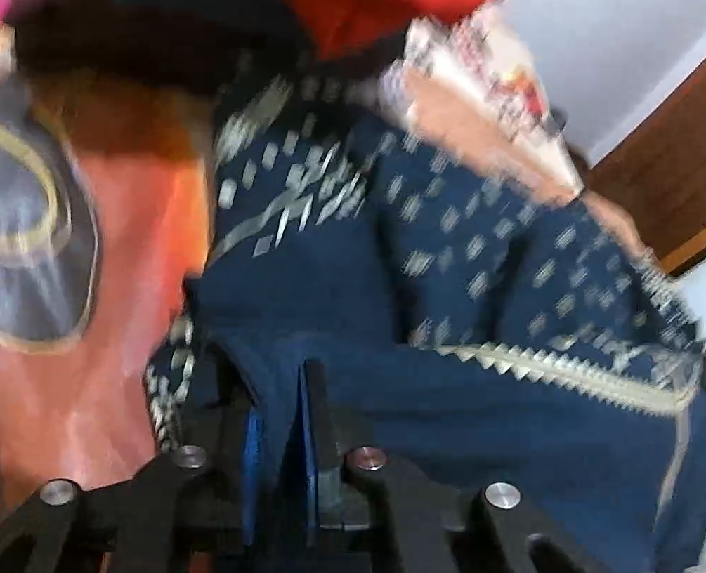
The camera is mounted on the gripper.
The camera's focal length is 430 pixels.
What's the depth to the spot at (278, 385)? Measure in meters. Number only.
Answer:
0.111
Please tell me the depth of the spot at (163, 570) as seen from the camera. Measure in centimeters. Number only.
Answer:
4.8
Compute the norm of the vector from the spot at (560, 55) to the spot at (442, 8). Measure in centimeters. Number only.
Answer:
184.0
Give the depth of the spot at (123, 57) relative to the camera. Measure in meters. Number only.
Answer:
0.208
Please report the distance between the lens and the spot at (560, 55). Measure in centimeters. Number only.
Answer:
154.4
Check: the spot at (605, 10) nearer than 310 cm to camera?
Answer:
Yes.
